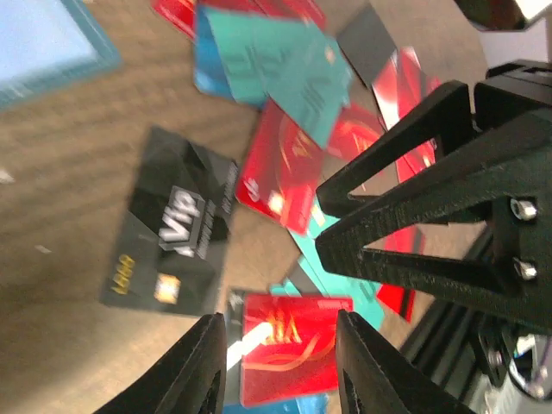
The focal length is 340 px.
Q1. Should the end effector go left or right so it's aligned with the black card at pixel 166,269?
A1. left

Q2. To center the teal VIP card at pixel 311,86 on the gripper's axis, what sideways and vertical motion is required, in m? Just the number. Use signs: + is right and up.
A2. (0.022, 0.050)

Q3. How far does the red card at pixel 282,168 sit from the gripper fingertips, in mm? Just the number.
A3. 129

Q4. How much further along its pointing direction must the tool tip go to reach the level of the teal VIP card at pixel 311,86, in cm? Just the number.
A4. 18.1

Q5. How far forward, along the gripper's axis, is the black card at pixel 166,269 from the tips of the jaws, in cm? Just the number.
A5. 5.7

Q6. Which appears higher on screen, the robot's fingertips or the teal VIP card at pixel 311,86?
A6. the teal VIP card at pixel 311,86

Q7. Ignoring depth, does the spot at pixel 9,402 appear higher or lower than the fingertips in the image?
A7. lower

